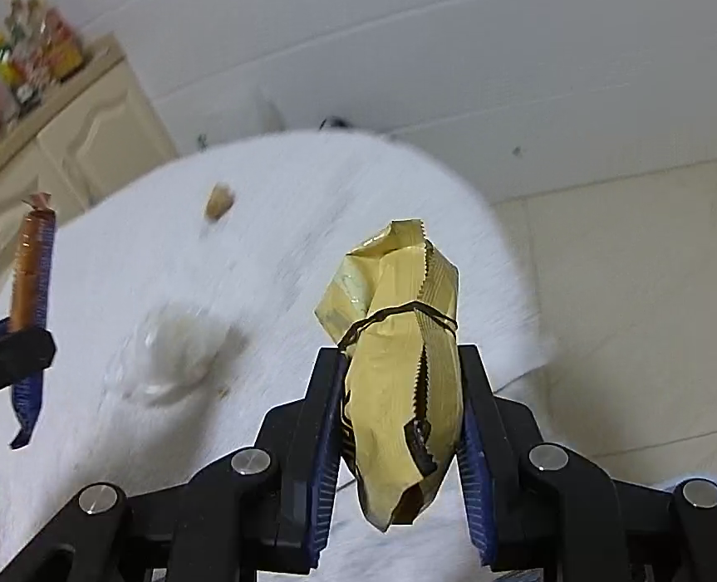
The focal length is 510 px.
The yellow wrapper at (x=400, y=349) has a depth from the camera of 103 mm.
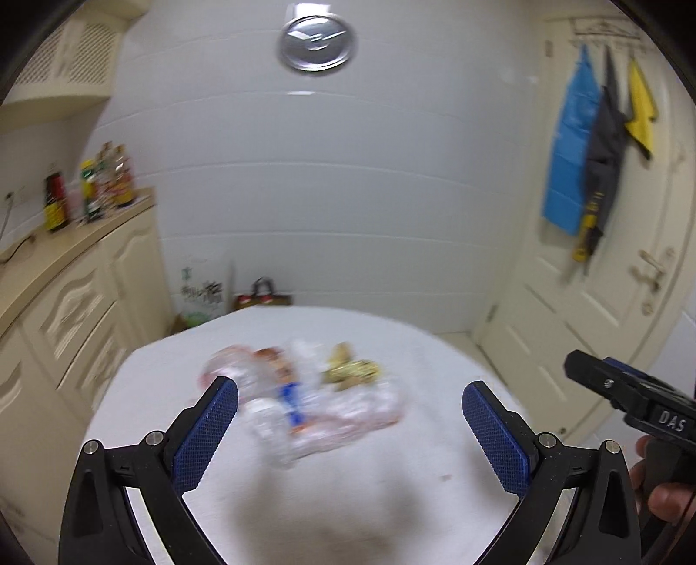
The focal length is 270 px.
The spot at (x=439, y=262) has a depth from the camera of 1126 mm.
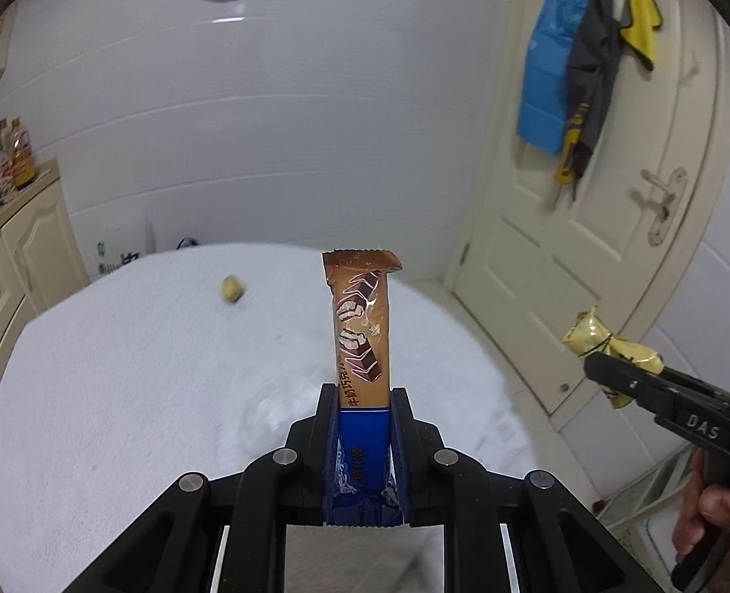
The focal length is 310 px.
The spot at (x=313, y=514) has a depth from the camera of 59 mm.
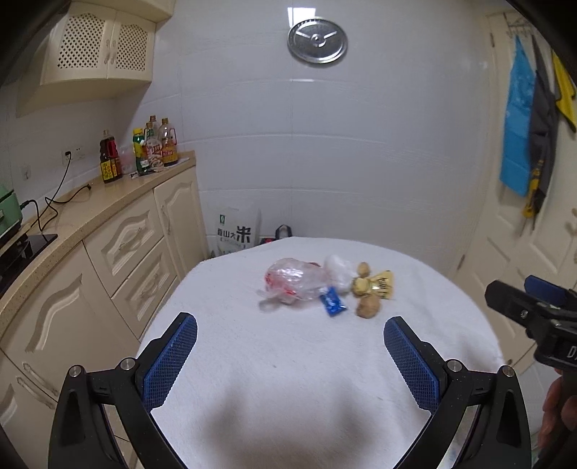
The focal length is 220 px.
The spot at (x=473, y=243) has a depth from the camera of 1054 mm.
